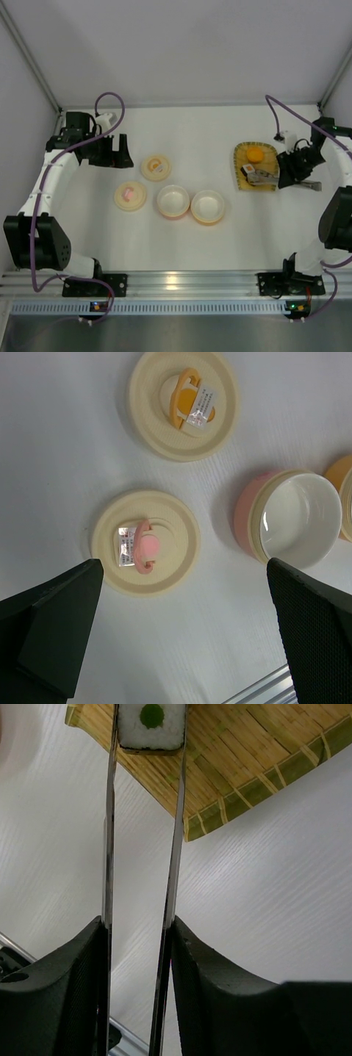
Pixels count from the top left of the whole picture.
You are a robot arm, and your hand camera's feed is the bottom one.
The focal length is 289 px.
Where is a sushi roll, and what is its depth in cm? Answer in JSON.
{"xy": [152, 722], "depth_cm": 17.2}
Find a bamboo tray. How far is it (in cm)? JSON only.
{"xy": [261, 763], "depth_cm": 18.0}
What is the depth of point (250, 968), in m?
0.28
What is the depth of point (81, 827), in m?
0.27
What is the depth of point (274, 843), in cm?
22.4
